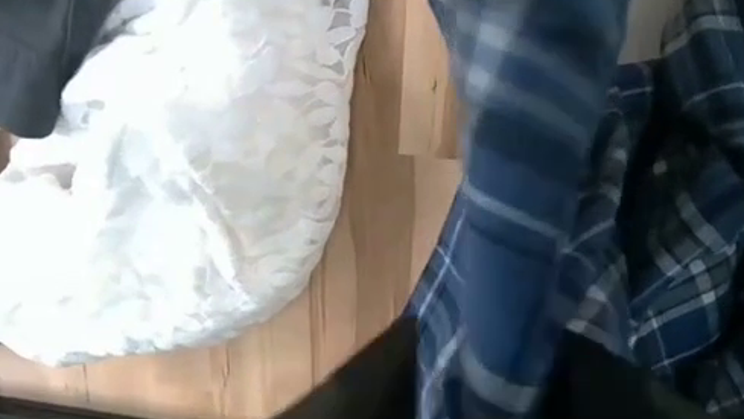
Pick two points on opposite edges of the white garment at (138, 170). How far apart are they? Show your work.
True size ~ 19.3 cm
Edges: (6, 170), (344, 170)
Apparent size = 344 - 6 = 338 px
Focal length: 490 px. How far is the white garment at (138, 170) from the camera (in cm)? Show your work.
Depth = focal length * true size / apparent size = 490 * 19.3 / 338 = 28.0 cm
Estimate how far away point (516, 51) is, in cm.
8.1
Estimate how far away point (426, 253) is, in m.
0.319
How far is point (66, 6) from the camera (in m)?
0.230
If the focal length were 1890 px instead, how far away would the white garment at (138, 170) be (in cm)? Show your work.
Depth = focal length * true size / apparent size = 1890 * 19.3 / 338 = 107.9 cm
